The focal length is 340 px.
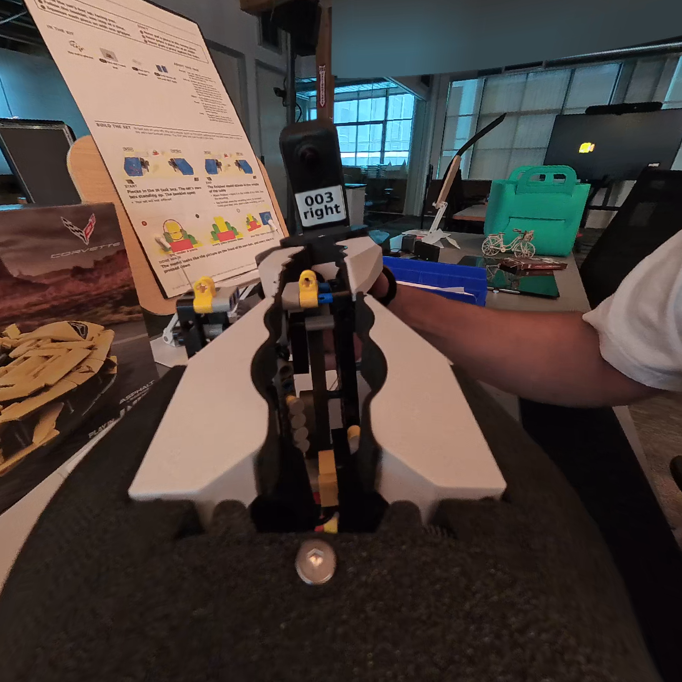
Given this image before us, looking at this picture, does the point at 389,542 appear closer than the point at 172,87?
Yes

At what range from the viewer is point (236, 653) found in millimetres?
42

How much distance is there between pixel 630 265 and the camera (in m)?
1.204

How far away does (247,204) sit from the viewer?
0.579 m

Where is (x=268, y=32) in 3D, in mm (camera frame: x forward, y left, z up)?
(4525, 1053, 4397)

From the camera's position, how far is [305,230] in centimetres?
29.5

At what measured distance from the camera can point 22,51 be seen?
2.640 metres

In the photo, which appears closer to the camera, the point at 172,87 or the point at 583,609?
the point at 583,609

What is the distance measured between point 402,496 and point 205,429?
4.5 cm

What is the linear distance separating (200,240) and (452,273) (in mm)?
553

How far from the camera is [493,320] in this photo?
37.4cm

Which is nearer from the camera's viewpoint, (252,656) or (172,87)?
(252,656)

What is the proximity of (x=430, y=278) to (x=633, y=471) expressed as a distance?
21.30 inches

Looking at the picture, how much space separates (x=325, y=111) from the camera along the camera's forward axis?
4.116m

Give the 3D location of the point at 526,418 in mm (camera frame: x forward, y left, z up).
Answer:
(441, -231, -95)

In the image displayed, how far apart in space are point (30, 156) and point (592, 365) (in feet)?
5.232

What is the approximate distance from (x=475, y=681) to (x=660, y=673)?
0.291 meters

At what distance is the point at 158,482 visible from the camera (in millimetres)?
64

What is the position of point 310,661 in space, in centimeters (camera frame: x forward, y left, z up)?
(4.2, 0.4, -3.9)

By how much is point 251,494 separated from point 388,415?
3.4cm

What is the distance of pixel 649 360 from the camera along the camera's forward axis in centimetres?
32.4
